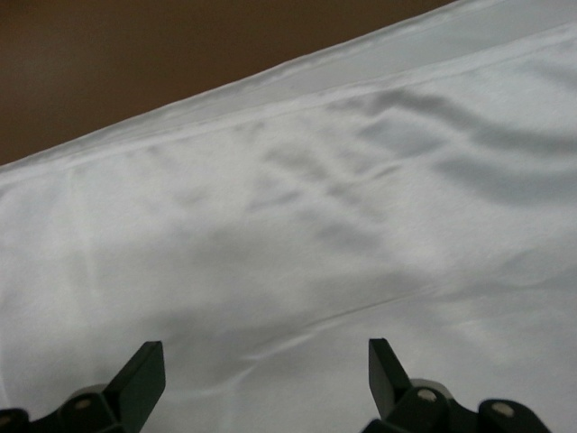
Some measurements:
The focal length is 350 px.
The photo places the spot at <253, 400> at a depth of 0.245 m.
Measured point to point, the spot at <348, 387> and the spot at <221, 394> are 0.091 m apart.
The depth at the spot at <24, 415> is 0.098 m.
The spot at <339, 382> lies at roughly 0.234 m from the camera.
